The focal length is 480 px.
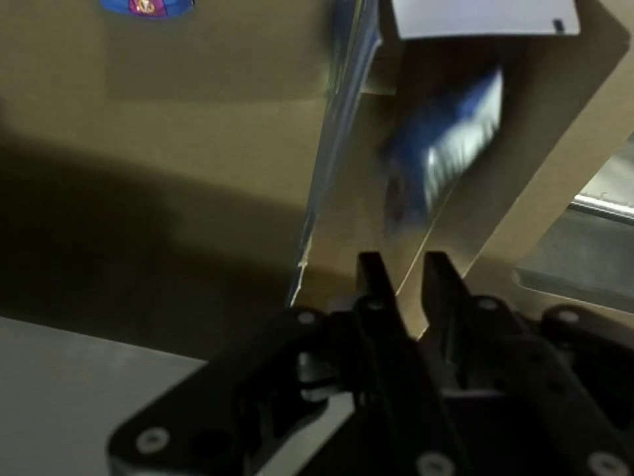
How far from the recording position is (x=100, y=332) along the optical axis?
1.927 feet

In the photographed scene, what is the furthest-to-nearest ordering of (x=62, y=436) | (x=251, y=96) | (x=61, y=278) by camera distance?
(x=61, y=278), (x=62, y=436), (x=251, y=96)

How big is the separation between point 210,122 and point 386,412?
41.7cm

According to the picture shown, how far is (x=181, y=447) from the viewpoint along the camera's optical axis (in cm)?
8.1

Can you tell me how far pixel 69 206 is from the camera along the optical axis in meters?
0.567

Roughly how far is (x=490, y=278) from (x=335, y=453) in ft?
1.716

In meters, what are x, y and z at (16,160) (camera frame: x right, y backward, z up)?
(-0.325, -0.524, 0.083)

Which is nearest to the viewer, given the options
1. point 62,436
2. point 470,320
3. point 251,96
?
point 470,320

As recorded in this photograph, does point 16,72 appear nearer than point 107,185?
Yes

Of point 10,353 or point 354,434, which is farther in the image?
point 10,353

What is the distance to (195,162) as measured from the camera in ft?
1.630

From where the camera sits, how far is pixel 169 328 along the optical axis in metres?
0.610

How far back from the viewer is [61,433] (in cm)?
50.1

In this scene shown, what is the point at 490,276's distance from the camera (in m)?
0.562

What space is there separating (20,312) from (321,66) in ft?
1.542

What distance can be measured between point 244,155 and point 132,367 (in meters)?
0.287

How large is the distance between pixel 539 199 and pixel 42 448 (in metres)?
0.547

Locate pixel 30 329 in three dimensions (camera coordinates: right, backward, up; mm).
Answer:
(-339, -573, -108)

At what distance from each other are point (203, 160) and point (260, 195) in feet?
0.227

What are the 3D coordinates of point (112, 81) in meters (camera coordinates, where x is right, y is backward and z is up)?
(-0.184, -0.437, 0.141)

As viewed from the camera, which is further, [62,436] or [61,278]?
[61,278]

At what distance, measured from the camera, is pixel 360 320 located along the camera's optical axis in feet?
0.400

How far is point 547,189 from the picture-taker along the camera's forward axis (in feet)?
1.483
